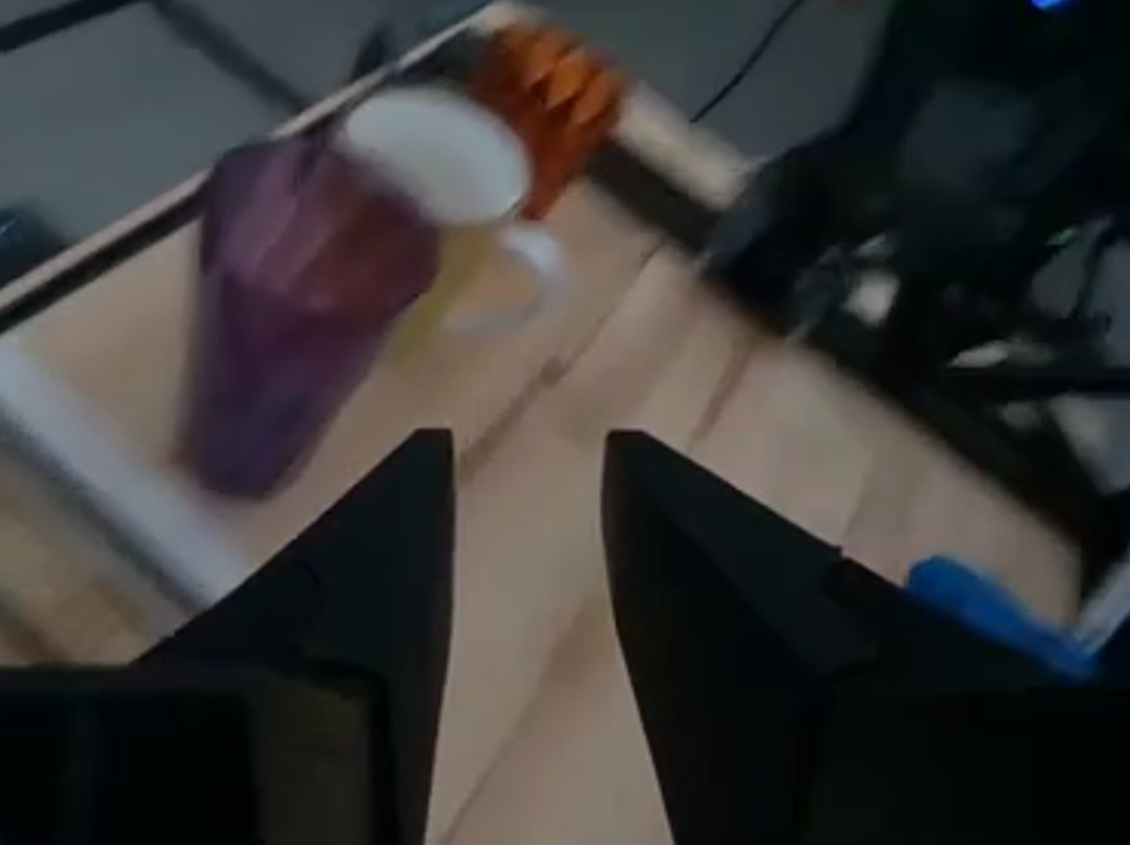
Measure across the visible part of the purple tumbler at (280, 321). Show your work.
Real span ≈ 7.8 cm
Edge pixels: (199, 263), (361, 379)
Apparent span = √((361 − 199)² + (379 − 263)²) = 199 px
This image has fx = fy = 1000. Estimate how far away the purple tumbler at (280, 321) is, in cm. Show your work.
Distance from the camera = focal length × real span / apparent span = 1000 × 7.8 / 199 = 39.2 cm
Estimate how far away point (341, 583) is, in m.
0.070
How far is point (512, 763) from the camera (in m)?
0.575
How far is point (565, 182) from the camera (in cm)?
59.5
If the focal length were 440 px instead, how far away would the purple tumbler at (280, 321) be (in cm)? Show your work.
Distance from the camera = focal length × real span / apparent span = 440 × 7.8 / 199 = 17.2 cm
